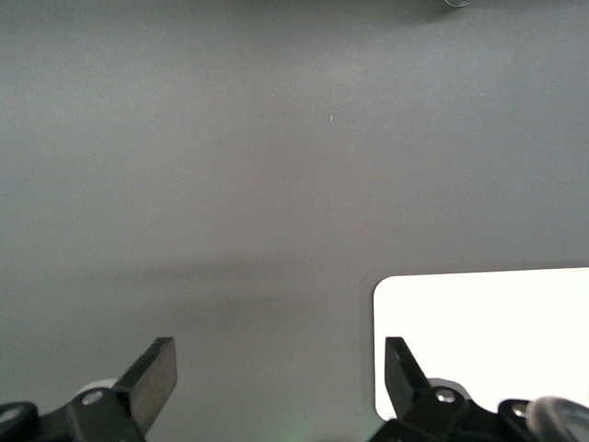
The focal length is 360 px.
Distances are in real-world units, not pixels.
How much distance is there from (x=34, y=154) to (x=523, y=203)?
0.74 metres

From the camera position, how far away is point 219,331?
1.921 ft

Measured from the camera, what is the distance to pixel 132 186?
1.771 feet

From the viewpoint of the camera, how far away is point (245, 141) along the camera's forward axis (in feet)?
1.72

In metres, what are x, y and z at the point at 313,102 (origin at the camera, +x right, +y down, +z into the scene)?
(0.021, -0.172, 0.512)

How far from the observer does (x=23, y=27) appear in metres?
0.50

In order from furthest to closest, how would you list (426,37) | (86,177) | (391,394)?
(86,177)
(426,37)
(391,394)

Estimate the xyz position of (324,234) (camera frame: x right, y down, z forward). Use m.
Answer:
(0.040, 0.020, 0.550)

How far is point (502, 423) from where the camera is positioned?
8.9 centimetres

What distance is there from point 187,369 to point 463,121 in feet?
1.94

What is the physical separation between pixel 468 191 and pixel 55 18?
2.122ft

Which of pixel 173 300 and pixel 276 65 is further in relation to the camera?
pixel 173 300

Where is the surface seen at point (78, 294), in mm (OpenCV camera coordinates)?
(-360, 119, 576)

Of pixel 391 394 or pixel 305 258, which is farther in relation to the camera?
pixel 305 258

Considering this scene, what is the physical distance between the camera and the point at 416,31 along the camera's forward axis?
19.34 inches

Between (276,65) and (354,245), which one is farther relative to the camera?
(354,245)

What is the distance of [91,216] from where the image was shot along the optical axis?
1.804 ft

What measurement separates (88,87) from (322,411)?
2.093 feet

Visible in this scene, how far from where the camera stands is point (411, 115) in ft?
1.68

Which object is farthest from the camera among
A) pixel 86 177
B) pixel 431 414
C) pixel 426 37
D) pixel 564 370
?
pixel 564 370

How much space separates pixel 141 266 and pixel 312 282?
275mm

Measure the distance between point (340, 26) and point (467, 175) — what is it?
285 millimetres

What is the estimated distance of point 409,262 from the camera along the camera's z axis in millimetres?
556
